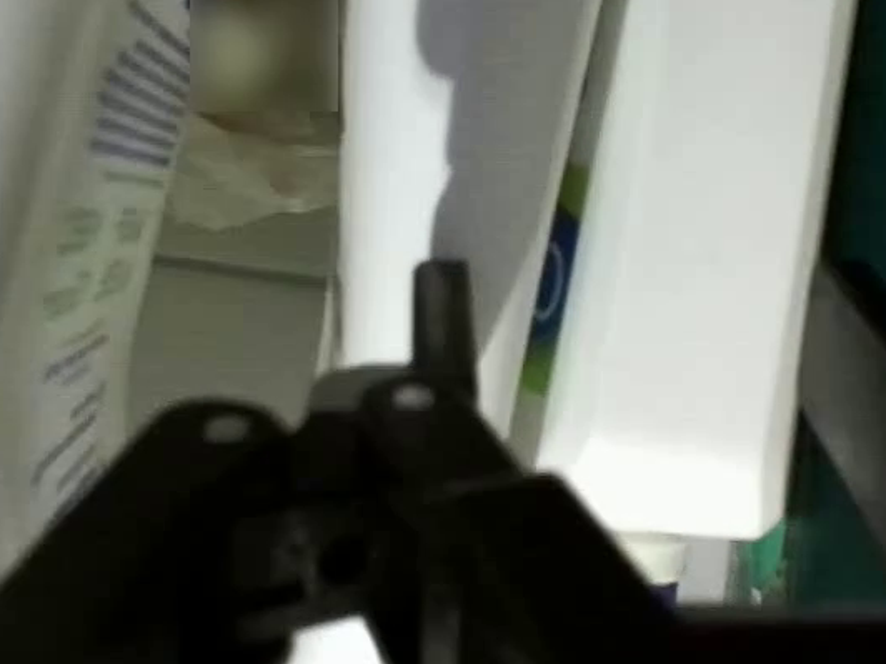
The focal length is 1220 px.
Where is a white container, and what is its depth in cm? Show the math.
Pixel: (730, 14)
Edge pixels: (595, 147), (829, 182)
Size in pixels = √((829 - 595)² + (182 - 147)²) = 237 px
Physical size ≈ 4.2 cm
Depth = focal length × physical size / size in pixels = 1220 × 4.2 / 237 = 21.6 cm
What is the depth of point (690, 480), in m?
0.215
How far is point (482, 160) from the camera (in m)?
0.173
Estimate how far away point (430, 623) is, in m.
0.103
